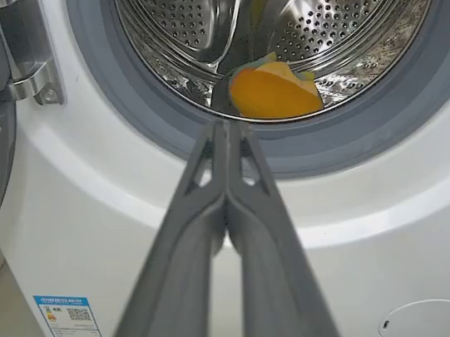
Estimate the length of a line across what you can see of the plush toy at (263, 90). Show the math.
True size ≈ 12.7 cm
Edges: (230, 101), (312, 76)
Size in the image = √((312 - 230)² + (101 - 76)²) = 86 px
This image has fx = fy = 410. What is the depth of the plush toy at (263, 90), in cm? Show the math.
Distance from the camera = focal length × true size / size in the image = 410 × 12.7 / 86 = 60.5 cm
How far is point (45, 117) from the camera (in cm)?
37.9
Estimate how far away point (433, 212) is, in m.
0.40
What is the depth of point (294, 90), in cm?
58.3
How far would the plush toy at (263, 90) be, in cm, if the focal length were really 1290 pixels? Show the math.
Distance from the camera = focal length × true size / size in the image = 1290 × 12.7 / 86 = 190.5 cm
